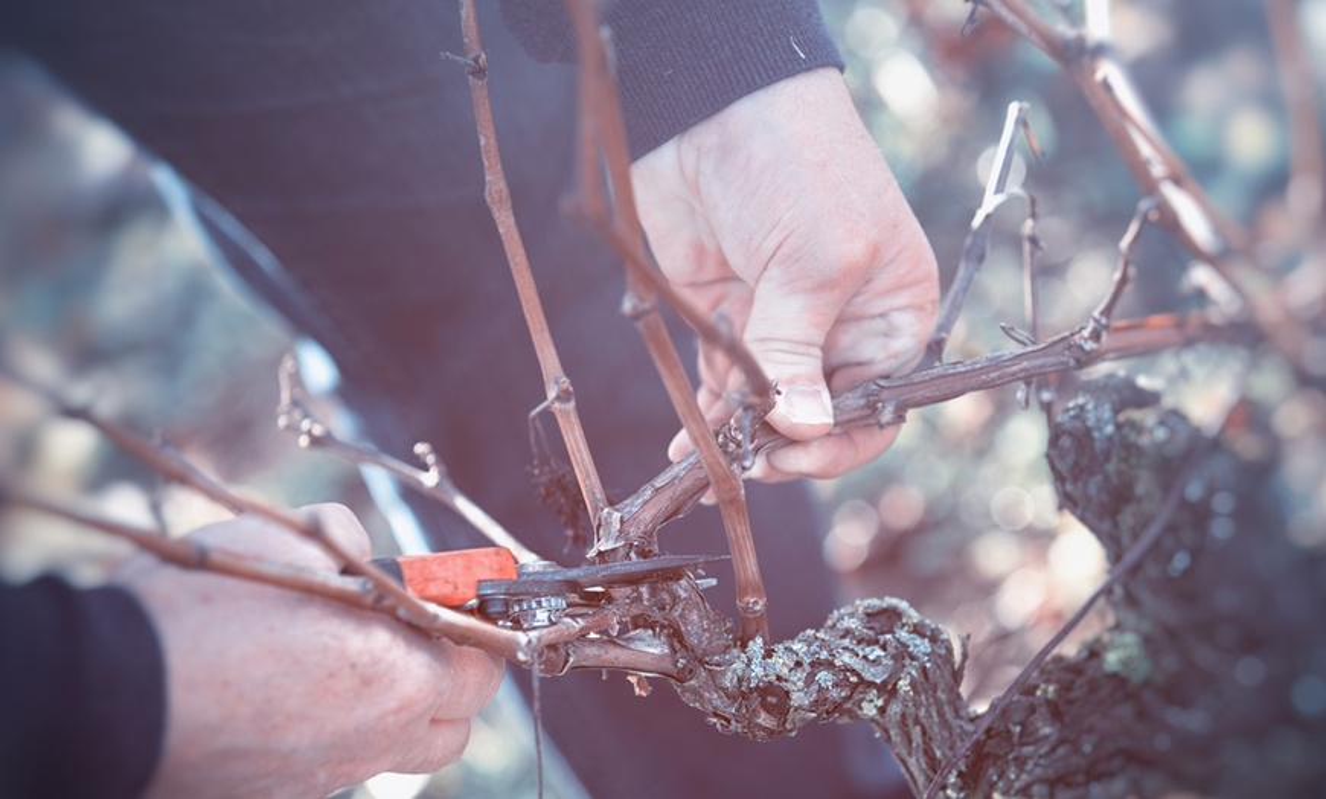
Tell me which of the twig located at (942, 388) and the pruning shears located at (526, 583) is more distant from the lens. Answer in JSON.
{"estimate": "twig"}
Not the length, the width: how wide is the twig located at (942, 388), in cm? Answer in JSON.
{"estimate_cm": 1.1}
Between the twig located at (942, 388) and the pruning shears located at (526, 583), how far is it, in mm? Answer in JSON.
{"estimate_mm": 156}
